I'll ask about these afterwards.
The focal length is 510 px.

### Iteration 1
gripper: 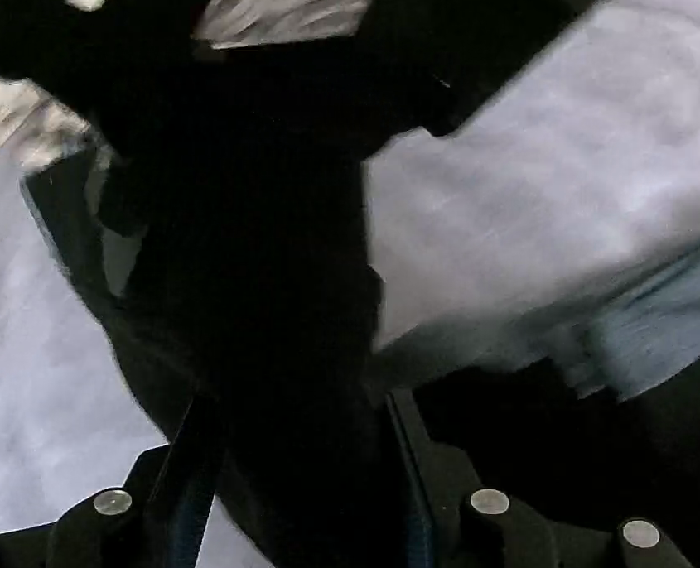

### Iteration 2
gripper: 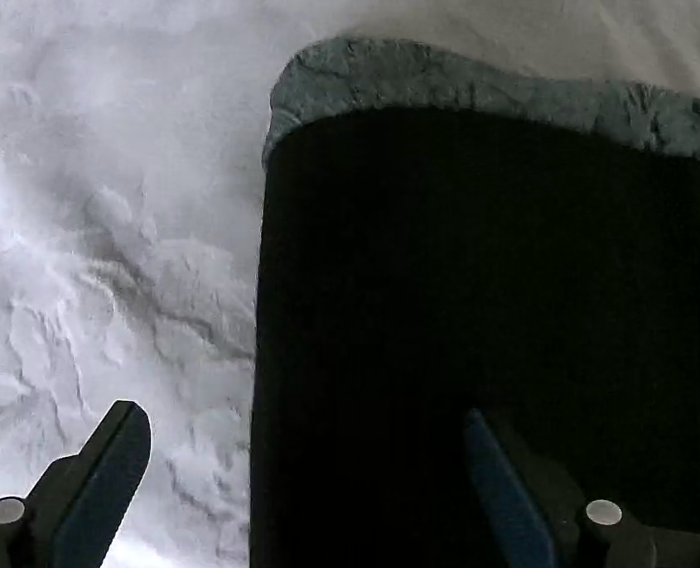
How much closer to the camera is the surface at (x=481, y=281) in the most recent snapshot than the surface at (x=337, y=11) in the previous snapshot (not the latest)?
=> 44.8 centimeters
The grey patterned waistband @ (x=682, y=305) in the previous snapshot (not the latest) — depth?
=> Roughly 26.5 centimeters
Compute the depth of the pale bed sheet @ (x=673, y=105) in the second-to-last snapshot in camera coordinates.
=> Roughly 40.2 centimeters
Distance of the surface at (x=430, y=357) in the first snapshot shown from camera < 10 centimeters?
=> No
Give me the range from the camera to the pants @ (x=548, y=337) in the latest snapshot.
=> Roughly 14.1 centimeters
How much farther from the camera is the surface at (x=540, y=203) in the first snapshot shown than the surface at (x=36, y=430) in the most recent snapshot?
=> 19.1 centimeters
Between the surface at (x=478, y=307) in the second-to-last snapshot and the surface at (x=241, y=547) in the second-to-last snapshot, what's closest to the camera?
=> The surface at (x=241, y=547) in the second-to-last snapshot
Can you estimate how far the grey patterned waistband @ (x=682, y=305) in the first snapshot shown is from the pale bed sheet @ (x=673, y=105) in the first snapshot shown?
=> Roughly 25.3 centimeters
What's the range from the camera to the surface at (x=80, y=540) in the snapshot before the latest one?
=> Roughly 6.3 centimeters
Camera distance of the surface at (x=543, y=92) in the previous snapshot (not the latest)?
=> Roughly 44.2 centimeters
